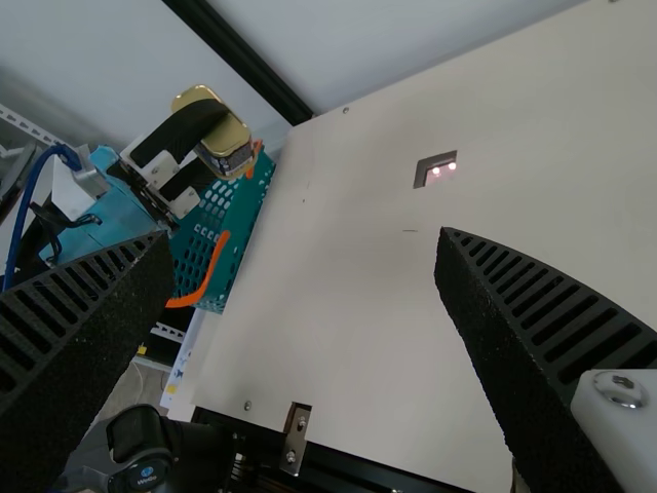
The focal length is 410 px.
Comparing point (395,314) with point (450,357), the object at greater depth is point (395,314).
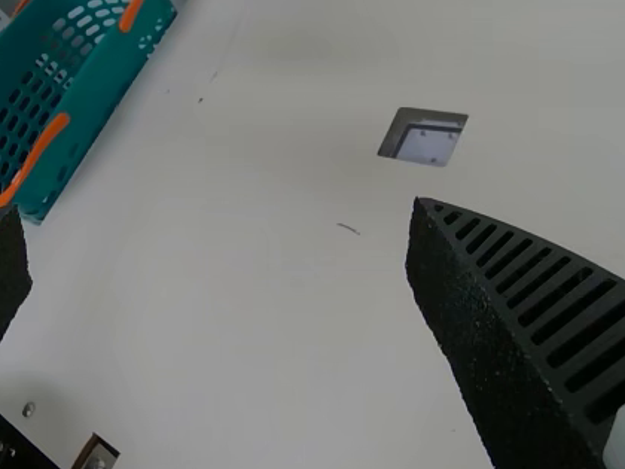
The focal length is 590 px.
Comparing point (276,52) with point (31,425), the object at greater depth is point (276,52).
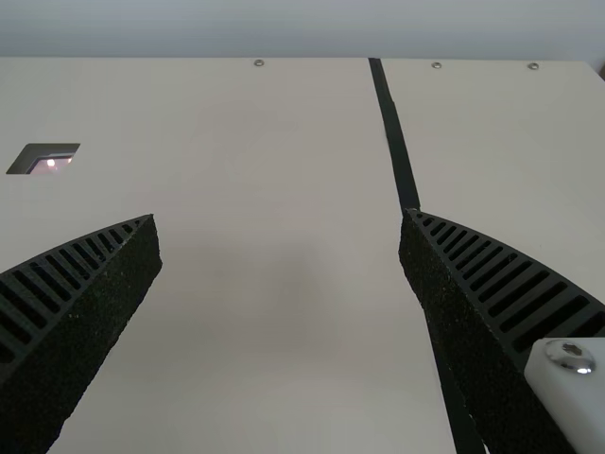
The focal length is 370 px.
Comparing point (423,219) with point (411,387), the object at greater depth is point (411,387).
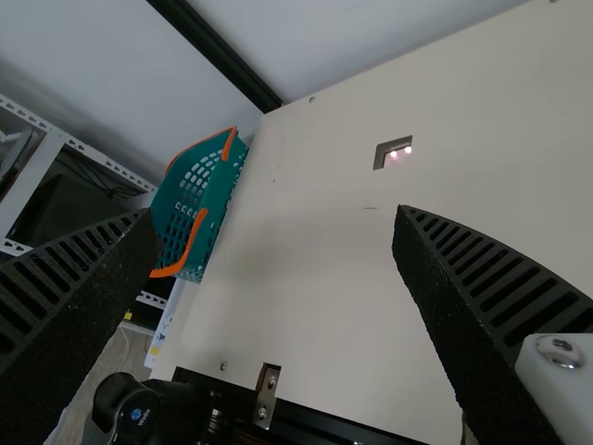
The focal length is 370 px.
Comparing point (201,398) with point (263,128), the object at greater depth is point (263,128).
